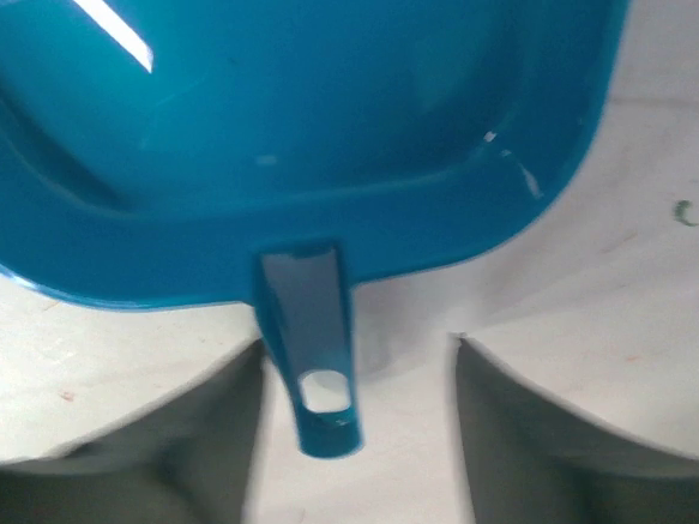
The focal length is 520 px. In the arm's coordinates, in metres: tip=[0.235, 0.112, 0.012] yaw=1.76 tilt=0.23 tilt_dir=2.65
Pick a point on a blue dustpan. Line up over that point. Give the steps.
Blue dustpan: at (174, 152)
Spot straight below the gripper: (358, 346)
Offset right in the image ≈ -0.037 m
Offset up in the image ≈ 0.062 m
Image right, in the arm's axes = (cos(yaw), sin(yaw)) = (cos(1.76), sin(1.76)) = (-0.188, 0.982)
Image up, in the arm's axes = (-sin(yaw), cos(yaw)) = (-0.982, -0.188)
Move = offset right · image right + offset up · image up = -0.037 · (-0.188, 0.982) + 0.062 · (-0.982, -0.188) = (-0.054, -0.048) m
Goal = tip + move = (0.235, 0.112) + (-0.054, -0.048) = (0.181, 0.064) m
Distance to move = √((-0.054)² + (-0.048)²) = 0.072 m
Lined up before moving (within 0.02 m)? 0.072 ≥ 0.02, so no
